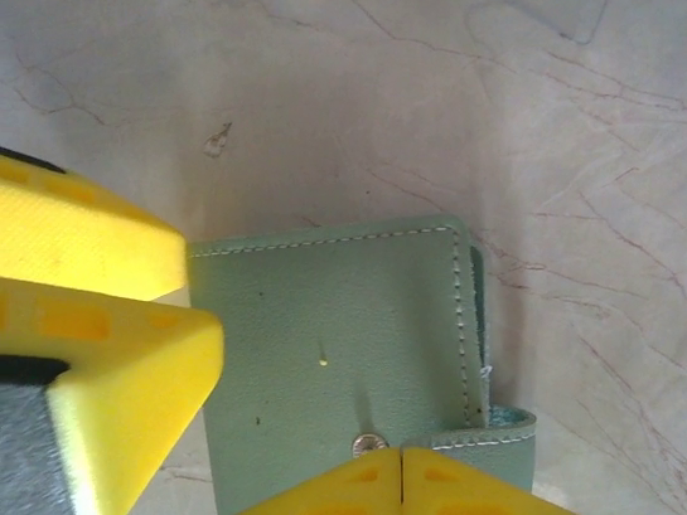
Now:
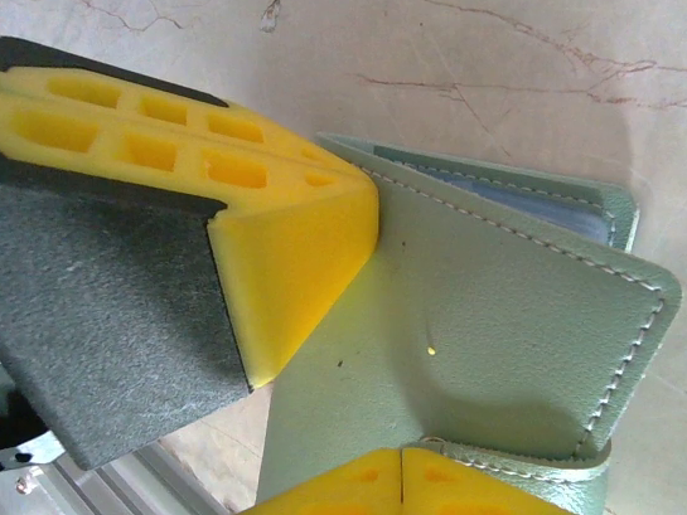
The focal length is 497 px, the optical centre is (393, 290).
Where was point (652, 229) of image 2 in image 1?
[536, 380]
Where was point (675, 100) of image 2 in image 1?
[556, 294]
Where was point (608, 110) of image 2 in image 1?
[510, 291]
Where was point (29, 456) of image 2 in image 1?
out of view
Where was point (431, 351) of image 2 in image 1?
moved
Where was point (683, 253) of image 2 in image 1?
[556, 398]
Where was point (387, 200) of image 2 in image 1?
moved
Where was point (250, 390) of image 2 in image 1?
moved
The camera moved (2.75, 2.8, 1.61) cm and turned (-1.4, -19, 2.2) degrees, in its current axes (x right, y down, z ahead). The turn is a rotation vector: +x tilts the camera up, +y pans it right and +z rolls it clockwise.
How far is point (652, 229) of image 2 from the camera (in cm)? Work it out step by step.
In image 1: (536, 380)
Lens distortion: small
Corrected for the turn = (536, 380) rotated by (1.4, 19, -2.2) degrees = (744, 372)
Disparity in y = 372 - 229 = 143 px
Pixels from centre = 372 - 290 = 82 px
Depth = (focal length * move down - pixels from centre * move ahead) / disparity = (497 * 2.8 - 82 * 1.61) / 143 = (1391.6 - 132.02) / 143 = 1259.58 / 143 = 8.8 cm
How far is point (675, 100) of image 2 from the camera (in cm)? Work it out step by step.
In image 1: (556, 294)
Lens distortion: small
Corrected for the turn = (556, 294) rotated by (1.4, 19, -2.2) degrees = (769, 270)
Disparity in y = 270 - 100 = 170 px
Pixels from centre = 270 - 290 = -20 px
Depth = (focal length * move down - pixels from centre * move ahead) / disparity = (497 * 2.8 - (-20) * 1.61) / 170 = (1391.6 - (-32.2)) / 170 = 1423.8 / 170 = 8.4 cm
